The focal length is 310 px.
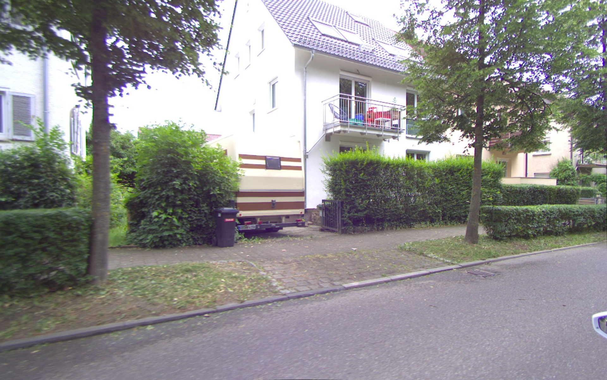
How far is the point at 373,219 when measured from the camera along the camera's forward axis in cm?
1085

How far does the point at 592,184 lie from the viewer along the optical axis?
79.6 ft

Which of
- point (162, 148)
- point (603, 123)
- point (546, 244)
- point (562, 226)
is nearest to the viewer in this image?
point (162, 148)

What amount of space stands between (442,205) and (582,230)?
4.68 m

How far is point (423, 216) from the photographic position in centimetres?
1234

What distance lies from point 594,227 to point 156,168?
50.2 ft

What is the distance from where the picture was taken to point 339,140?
525 inches

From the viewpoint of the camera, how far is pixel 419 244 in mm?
7806

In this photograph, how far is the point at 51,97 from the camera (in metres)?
8.60

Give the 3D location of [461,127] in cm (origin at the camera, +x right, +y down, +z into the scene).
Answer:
(426, -171, 852)

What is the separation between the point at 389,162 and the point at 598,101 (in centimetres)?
926

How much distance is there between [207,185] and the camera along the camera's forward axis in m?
7.75

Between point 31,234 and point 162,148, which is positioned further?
point 162,148

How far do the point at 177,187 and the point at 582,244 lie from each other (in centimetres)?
1127

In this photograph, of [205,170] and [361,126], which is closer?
[205,170]

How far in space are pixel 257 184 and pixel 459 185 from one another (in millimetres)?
8720

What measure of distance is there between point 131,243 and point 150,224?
22.3 inches

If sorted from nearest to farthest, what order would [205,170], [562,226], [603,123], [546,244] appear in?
[205,170], [546,244], [562,226], [603,123]

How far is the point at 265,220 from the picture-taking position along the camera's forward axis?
9.82 metres

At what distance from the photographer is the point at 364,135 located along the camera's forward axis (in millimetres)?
14042

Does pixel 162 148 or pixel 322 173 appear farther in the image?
pixel 322 173

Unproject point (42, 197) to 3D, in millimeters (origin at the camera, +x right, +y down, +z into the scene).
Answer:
(-5145, 91, 6092)

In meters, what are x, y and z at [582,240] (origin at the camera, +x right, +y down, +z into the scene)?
(8.62, 1.43, 9.68)
